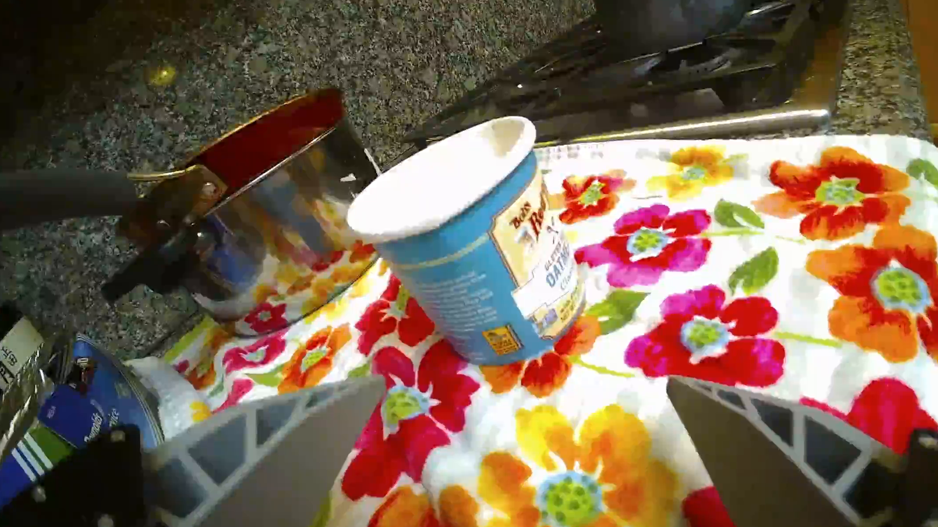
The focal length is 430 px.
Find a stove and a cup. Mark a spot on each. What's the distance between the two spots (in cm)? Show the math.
Stove: pixel (758, 77), depth ≈ 27.5 cm
Cup: pixel (460, 220), depth ≈ 14.2 cm
Difference across the image ≈ 21.4 cm
Depth difference = 27.5 - 14.2 = 13.3 cm
Total distance = sqrt(difference across the image^2 + depth difference^2) = sqrt(21.4^2 + 13.3^2) = 25.2 cm
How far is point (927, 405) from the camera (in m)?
0.10
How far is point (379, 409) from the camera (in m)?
0.19
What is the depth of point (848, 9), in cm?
38.9
